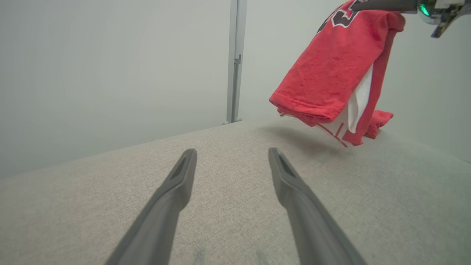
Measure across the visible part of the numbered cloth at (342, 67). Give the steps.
Actual span ~ 12.9 cm
Edges: (303, 52), (382, 83)
Apparent span = sqrt((382 - 303)**2 + (83 - 52)**2) = 85 px
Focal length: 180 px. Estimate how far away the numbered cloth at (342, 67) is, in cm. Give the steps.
Depth = focal length * actual span / apparent span = 180 * 12.9 / 85 = 27.3 cm
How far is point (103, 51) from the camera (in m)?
0.439
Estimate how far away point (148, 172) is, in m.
0.232
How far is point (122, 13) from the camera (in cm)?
43.3
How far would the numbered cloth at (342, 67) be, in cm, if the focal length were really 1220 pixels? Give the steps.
Depth = focal length * actual span / apparent span = 1220 * 12.9 / 85 = 185.2 cm
